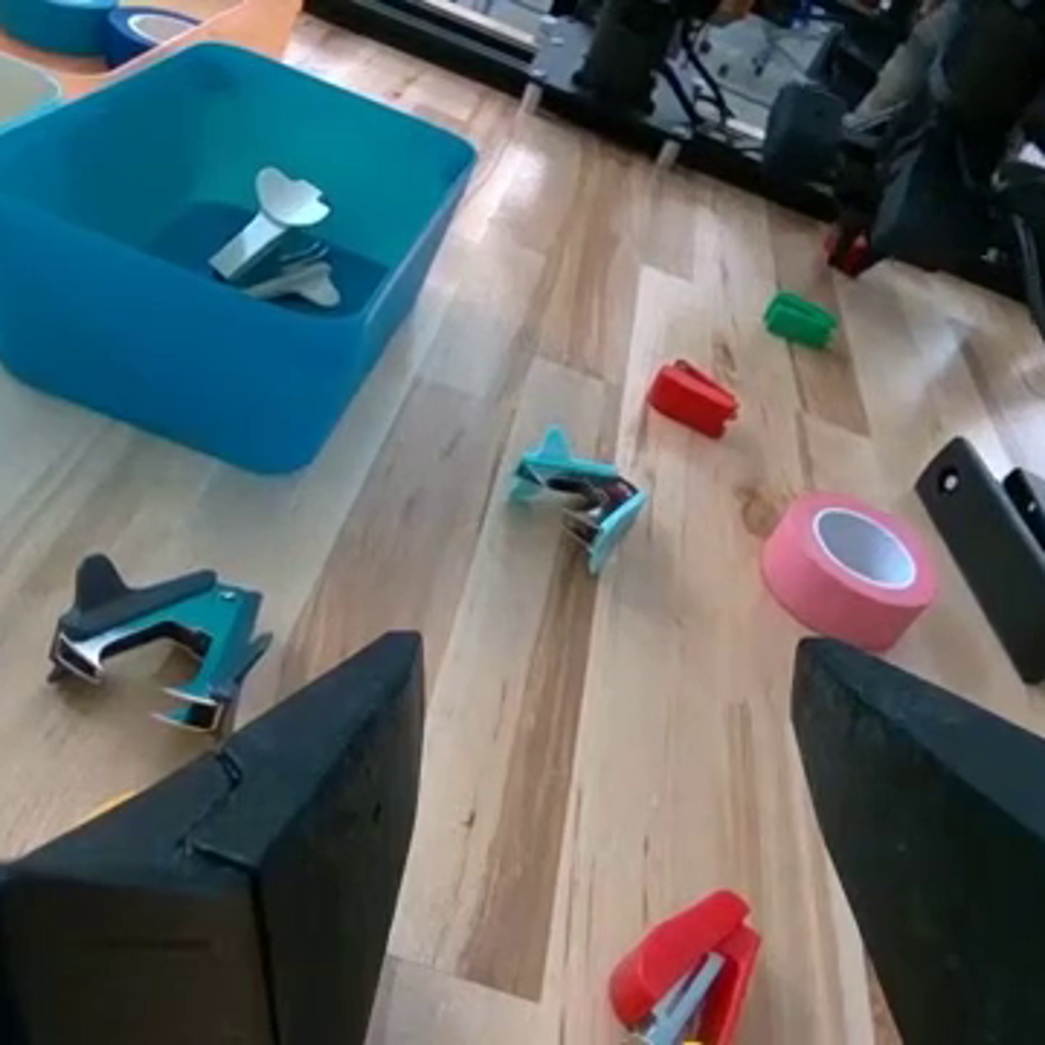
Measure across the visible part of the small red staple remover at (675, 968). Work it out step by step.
Physical size ≈ 3.2 cm
Edges: (616, 968), (753, 968)
Size in pixels = 753 - 616 = 137 px
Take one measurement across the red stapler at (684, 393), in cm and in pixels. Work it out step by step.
Physical size ≈ 3.9 cm
Edges: (654, 378), (732, 417)
Size in pixels = √((732 - 654)² + (417 - 378)²) = 87 px
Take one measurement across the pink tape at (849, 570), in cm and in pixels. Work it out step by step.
Physical size ≈ 5.9 cm
Edges: (781, 525), (919, 617)
Size in pixels = √((919 - 781)² + (617 - 525)²) = 166 px
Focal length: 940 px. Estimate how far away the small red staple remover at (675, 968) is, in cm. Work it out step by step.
Distance = focal length × physical size / size in pixels = 940 × 3.2 / 137 = 22.0 cm
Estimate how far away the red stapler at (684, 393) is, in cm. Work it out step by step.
Distance = focal length × physical size / size in pixels = 940 × 3.9 / 87 = 42.1 cm
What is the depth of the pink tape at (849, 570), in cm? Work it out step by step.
Distance = focal length × physical size / size in pixels = 940 × 5.9 / 166 = 33.4 cm
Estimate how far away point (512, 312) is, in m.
0.453
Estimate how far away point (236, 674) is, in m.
0.239
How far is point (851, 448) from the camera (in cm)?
46.5
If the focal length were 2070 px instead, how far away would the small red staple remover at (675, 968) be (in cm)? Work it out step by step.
Distance = focal length × physical size / size in pixels = 2070 × 3.2 / 137 = 48.4 cm
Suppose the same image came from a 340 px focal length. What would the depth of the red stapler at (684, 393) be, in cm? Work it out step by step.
Distance = focal length × physical size / size in pixels = 340 × 3.9 / 87 = 15.2 cm
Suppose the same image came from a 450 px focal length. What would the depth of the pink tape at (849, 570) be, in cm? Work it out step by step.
Distance = focal length × physical size / size in pixels = 450 × 5.9 / 166 = 16.0 cm
